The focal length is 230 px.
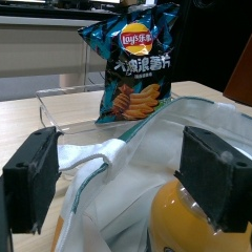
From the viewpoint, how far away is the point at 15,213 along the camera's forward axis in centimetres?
6.7

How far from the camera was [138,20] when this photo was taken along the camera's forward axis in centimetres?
37.6

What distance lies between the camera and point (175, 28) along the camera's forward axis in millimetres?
403

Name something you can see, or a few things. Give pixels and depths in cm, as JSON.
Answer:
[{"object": "orange bottle", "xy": [172, 221], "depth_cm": 13.2}]

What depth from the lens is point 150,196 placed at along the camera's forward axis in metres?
0.30

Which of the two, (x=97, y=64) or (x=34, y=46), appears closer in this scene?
(x=34, y=46)

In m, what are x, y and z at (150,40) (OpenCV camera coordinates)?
(0.040, -0.141, 0.382)

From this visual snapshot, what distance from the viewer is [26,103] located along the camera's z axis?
514mm

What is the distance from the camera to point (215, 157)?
80mm

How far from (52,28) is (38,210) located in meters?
1.66

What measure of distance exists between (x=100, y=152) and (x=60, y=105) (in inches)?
15.91

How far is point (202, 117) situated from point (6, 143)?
12.20 inches

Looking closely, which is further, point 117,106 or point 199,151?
point 117,106

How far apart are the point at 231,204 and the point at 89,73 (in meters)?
1.84

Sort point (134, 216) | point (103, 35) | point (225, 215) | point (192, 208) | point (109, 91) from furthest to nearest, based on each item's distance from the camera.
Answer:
point (109, 91), point (103, 35), point (134, 216), point (192, 208), point (225, 215)

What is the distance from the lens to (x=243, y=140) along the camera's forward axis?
29.3cm

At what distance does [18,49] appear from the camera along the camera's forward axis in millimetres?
1446

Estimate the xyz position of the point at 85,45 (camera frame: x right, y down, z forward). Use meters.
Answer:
(-0.305, -0.601, 1.681)
